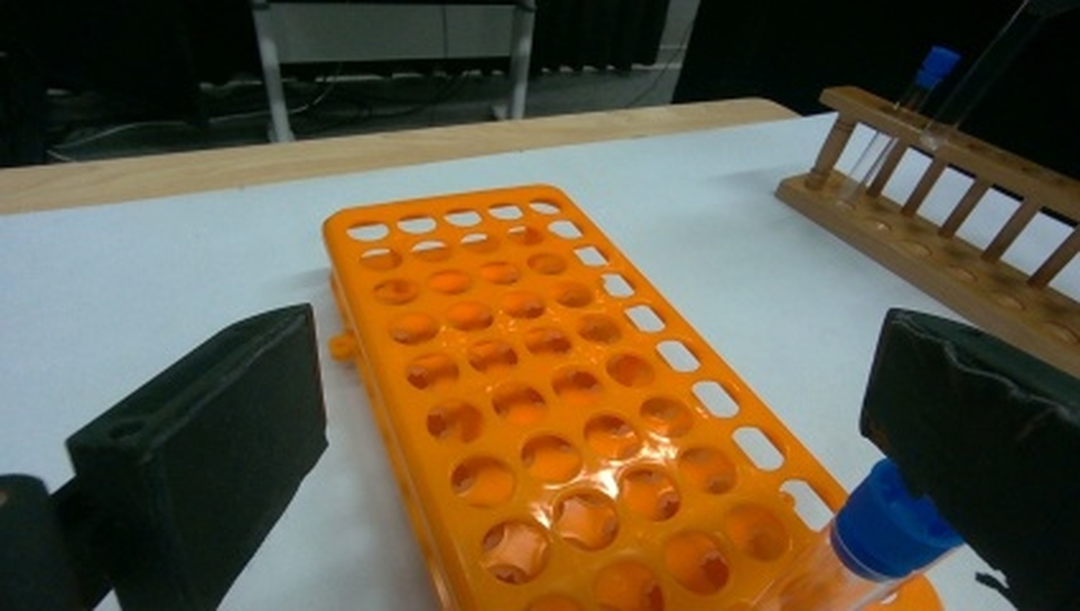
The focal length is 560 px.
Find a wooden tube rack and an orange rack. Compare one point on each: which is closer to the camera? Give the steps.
Wooden tube rack: pixel (1002, 299), depth ≈ 33.6 cm
Orange rack: pixel (612, 487), depth ≈ 16.5 cm
Compare the depths: 16.5 < 33.6
Closer: orange rack
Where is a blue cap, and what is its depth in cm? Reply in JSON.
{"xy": [895, 535], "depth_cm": 8.5}
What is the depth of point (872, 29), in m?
1.063
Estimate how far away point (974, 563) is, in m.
0.217
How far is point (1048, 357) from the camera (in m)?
0.311
